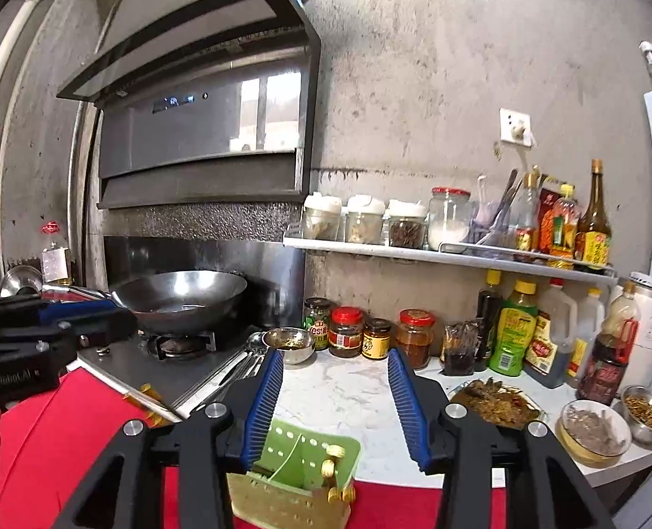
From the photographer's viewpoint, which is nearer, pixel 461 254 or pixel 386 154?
pixel 461 254

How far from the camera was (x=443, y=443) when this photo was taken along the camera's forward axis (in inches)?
2.52

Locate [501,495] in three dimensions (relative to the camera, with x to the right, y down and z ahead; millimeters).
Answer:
(248, 322, 248)

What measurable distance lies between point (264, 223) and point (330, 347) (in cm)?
37.0

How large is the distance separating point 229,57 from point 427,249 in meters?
0.72

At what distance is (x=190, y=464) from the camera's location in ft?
0.18

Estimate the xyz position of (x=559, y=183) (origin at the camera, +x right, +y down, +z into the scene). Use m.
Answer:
(0.551, -0.205, 0.497)

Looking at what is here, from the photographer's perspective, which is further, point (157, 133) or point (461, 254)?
point (157, 133)

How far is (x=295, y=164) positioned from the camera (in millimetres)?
676

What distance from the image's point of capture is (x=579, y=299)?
51.4 cm

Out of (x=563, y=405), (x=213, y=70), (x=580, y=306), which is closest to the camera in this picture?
(x=563, y=405)

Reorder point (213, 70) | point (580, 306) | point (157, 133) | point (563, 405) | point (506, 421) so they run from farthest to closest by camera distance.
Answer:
point (157, 133), point (213, 70), point (580, 306), point (563, 405), point (506, 421)

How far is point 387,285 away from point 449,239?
0.708 feet

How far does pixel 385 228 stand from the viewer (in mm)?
605

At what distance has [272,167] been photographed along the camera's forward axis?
0.70 metres

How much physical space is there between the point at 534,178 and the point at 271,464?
713 mm

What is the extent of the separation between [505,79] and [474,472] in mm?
835

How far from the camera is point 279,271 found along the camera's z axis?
0.77 m

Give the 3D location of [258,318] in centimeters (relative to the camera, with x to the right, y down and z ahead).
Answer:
(-19.6, 15.5, 81.3)

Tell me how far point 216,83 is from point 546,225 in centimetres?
92.1

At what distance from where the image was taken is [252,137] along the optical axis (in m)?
0.67

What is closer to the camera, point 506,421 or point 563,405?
point 506,421

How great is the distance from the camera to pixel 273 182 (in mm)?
702
